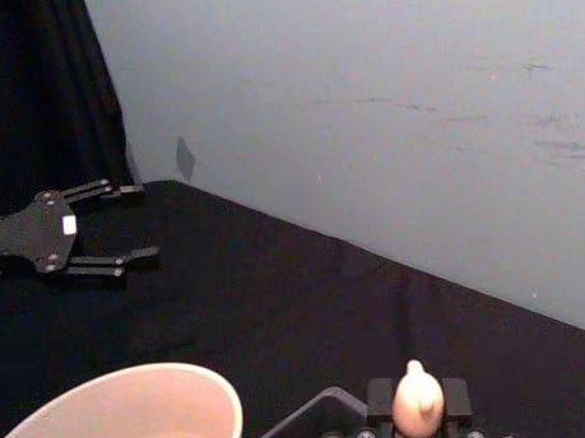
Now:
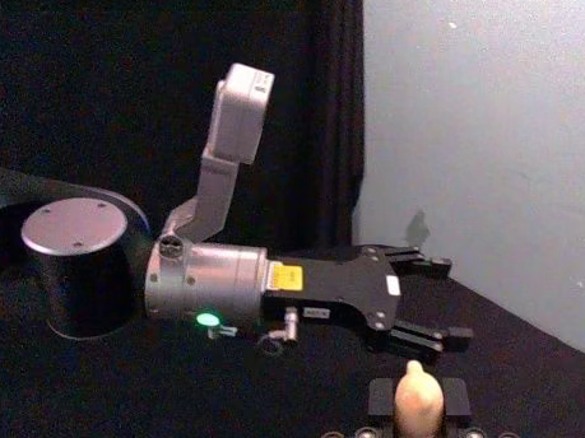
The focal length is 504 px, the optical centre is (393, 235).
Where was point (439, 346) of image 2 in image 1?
[119, 271]
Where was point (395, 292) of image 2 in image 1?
[72, 230]
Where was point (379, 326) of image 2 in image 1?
[49, 268]
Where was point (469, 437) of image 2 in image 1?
on the gripper
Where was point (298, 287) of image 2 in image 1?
out of view
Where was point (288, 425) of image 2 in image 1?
[22, 386]
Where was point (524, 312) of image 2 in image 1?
[289, 215]
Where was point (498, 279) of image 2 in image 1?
[262, 189]
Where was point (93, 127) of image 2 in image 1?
out of view
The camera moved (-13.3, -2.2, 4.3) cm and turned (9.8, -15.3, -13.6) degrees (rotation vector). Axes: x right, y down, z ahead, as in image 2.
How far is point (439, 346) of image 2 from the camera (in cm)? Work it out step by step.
Match in image 1: (119, 271)
Lens distortion: small
Without the rotation = (119, 271) rotated by (-9.8, 15.3, 13.6) degrees = (260, 305)
Parallax in x = 260 - 439 = -179 px
Pixels from centre = 260 - 393 = -133 px
Depth = (focal length * move right - pixels from centre * move ahead) / parallax = (504 * (-13.3) - (-133) * 4.3) / (-179) = (-6703.2 - (-571.9)) / (-179) = -6131.3 / (-179) = 34.3 cm
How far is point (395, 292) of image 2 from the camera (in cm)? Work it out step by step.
Match in image 1: (72, 230)
Lens distortion: small
Without the rotation = (72, 230) rotated by (-9.8, 15.3, 13.6) degrees = (235, 260)
Parallax in x = 235 - 395 = -160 px
Pixels from centre = 235 - 393 = -158 px
Depth = (focal length * move right - pixels from centre * move ahead) / parallax = (504 * (-13.3) - (-158) * 4.3) / (-160) = (-6703.2 - (-679.4)) / (-160) = -6023.8 / (-160) = 37.6 cm
